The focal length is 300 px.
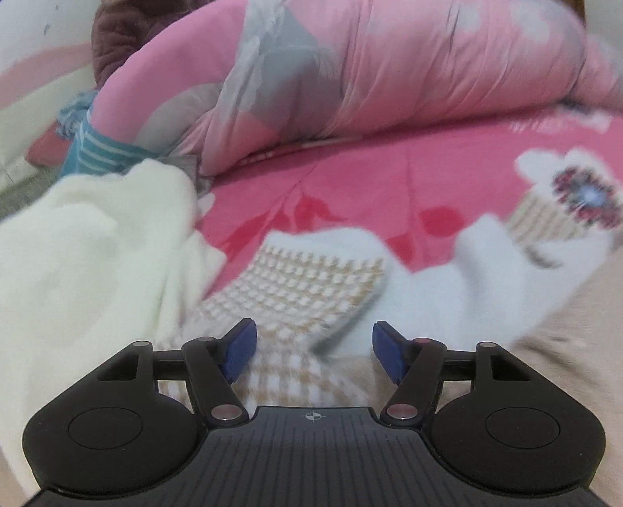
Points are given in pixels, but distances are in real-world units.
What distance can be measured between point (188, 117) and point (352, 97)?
9.14 inches

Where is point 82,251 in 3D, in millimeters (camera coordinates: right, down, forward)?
(-244, -3, 246)

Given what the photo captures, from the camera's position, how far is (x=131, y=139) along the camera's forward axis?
1.191 ft

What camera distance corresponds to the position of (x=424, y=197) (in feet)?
0.99

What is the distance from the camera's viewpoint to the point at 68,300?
0.21 metres

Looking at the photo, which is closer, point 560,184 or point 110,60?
point 560,184

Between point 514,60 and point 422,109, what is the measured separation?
201 millimetres

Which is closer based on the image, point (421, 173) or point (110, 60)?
point (421, 173)

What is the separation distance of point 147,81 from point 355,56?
0.939ft

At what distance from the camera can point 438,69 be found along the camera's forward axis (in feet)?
1.06

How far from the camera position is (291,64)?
0.31 meters

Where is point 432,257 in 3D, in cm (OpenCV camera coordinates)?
(10.6, 0.4, 24.4)

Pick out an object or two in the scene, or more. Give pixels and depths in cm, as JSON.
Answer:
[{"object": "cream fleece garment", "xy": [88, 249], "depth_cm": 25.1}, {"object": "teal striped cloth", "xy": [100, 154], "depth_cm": 35.6}, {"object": "pink bedspread", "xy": [353, 186], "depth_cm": 34.2}]

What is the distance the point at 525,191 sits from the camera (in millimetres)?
274

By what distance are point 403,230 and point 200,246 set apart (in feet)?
0.68

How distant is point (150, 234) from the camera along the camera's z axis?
290 millimetres

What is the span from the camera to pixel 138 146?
0.37 metres

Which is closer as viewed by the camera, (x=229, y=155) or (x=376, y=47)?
(x=376, y=47)
